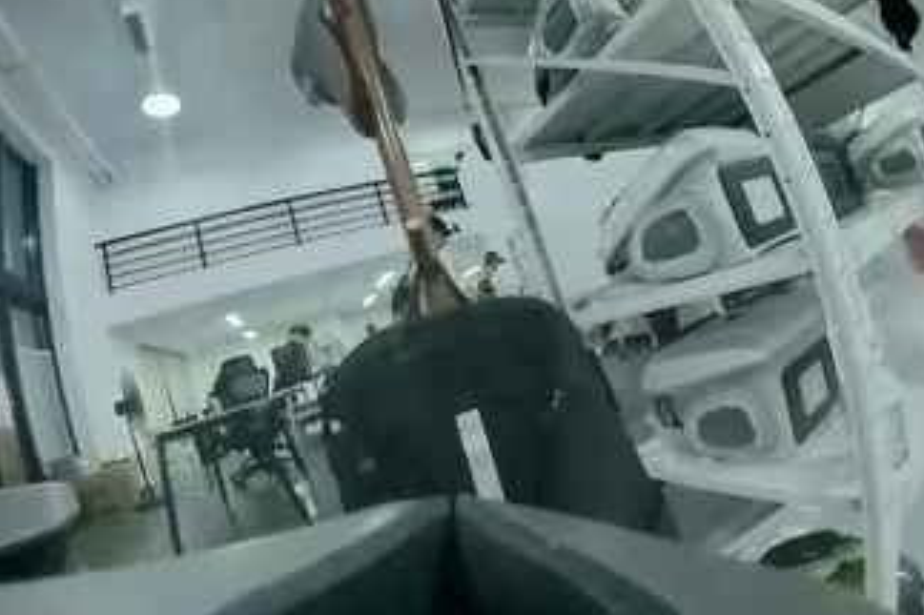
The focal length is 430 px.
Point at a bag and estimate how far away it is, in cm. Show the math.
Position in the image: (507, 361)
Endpoints: (324, 395), (620, 418)
Size in pixels = √((620 − 324)² + (418 − 395)²) = 297 px
Physical size ≈ 25.6 cm
Distance = focal length × physical size ÷ size in pixels = 430 × 25.6 ÷ 297 = 37.1 cm
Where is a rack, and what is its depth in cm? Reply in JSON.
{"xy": [762, 35], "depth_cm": 69.3}
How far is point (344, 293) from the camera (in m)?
6.069
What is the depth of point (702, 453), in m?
0.736
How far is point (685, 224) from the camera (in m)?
0.636
